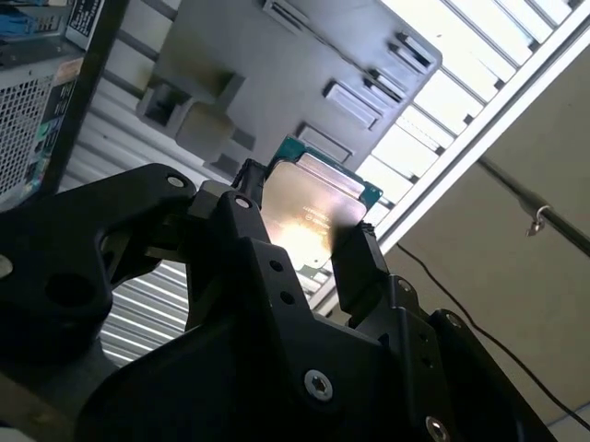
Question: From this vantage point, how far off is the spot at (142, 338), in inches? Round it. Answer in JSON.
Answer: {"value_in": 21}

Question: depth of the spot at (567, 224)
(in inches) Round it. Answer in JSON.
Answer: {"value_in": 19}

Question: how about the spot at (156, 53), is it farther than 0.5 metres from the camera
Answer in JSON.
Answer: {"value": false}

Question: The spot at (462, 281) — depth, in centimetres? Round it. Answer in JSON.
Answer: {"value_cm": 154}

